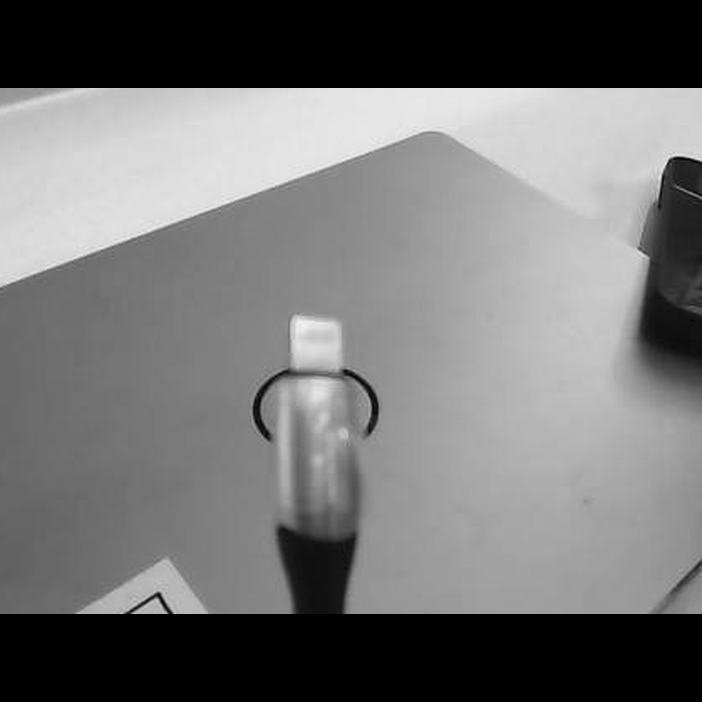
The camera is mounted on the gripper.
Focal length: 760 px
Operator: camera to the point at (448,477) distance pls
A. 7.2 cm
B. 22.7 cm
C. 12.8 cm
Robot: B
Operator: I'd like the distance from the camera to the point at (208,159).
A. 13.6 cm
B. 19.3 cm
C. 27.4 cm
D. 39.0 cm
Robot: D
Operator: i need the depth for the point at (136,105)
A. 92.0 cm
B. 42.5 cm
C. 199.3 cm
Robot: B
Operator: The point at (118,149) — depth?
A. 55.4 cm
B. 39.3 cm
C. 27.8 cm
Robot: B
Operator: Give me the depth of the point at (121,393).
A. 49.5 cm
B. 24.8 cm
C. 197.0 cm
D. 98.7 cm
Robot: B
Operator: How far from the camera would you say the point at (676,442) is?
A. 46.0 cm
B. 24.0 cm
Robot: B
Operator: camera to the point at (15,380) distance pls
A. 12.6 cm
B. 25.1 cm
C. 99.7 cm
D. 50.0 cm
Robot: B
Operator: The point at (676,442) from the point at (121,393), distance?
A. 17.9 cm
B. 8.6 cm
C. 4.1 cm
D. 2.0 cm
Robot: A
